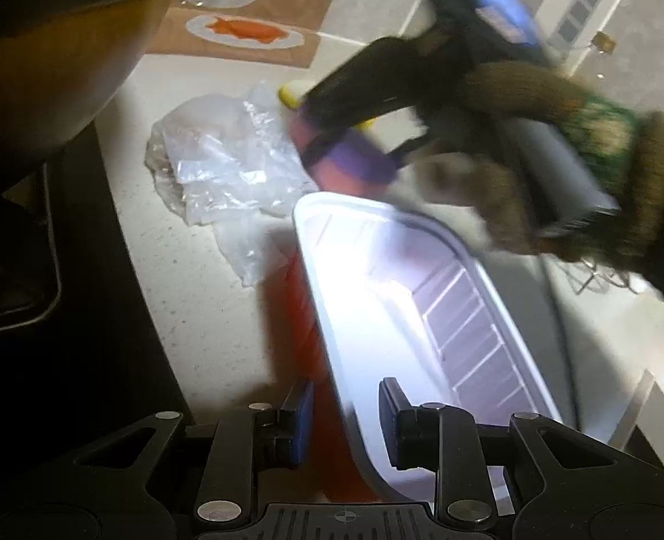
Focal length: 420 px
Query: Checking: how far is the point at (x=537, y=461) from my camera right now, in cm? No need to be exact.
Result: I'd say 7 cm.
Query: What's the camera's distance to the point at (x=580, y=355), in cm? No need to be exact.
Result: I'd say 33 cm.
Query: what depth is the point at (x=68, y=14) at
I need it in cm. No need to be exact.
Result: Somewhere near 7 cm.
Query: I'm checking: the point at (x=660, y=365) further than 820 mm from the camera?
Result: no
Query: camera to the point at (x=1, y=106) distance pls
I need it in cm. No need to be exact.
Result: It's about 7 cm away.
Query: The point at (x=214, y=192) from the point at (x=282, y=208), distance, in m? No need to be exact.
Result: Looks like 0.05 m.
